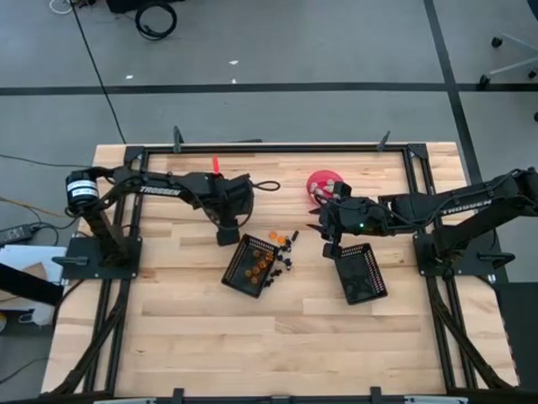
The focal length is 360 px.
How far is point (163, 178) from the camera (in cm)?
76.1
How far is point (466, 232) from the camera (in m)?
0.848
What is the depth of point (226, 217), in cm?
96.6
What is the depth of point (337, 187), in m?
0.835
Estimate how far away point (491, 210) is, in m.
0.786
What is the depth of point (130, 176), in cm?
70.7
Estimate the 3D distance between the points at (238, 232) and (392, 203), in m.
0.416
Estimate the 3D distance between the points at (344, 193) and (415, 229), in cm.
18.5
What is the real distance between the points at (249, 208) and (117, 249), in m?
0.350
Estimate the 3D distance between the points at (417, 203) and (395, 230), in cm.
7.1
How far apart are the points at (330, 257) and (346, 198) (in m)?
0.148
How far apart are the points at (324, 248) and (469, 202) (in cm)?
30.8
